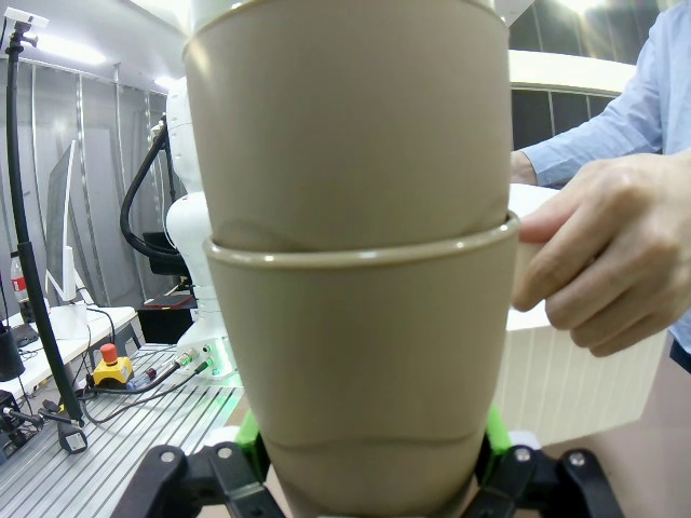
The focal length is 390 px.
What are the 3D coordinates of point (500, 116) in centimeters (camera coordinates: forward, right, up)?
(6.3, 2.9, 2.9)

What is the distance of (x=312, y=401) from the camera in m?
0.073

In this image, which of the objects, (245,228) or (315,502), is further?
(315,502)

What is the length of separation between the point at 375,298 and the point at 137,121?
5.026 meters

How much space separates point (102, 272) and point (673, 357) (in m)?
4.418

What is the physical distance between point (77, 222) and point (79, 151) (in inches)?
28.62

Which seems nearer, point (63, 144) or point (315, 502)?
point (315, 502)

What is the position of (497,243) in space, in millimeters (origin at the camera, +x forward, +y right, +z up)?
(67, 28, 5)

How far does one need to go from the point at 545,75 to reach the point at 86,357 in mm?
6610

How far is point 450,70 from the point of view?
55 mm

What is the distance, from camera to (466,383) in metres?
0.076

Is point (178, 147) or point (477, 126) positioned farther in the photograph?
point (178, 147)

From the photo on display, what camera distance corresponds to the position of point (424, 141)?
0.188 feet

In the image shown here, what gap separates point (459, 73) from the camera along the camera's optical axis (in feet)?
0.182

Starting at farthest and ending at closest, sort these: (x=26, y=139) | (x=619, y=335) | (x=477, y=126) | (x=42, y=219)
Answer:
(x=42, y=219) → (x=26, y=139) → (x=619, y=335) → (x=477, y=126)

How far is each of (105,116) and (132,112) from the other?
508mm

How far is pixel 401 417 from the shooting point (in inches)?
2.88

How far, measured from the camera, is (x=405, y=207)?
0.060 m

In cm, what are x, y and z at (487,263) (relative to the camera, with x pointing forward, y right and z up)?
(6.7, 2.6, 0.1)

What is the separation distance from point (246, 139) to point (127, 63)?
4548mm

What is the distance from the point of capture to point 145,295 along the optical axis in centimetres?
434.7

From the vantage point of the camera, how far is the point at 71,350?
2.401ft

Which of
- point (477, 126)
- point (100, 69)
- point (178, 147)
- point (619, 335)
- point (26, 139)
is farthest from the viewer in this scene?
point (100, 69)
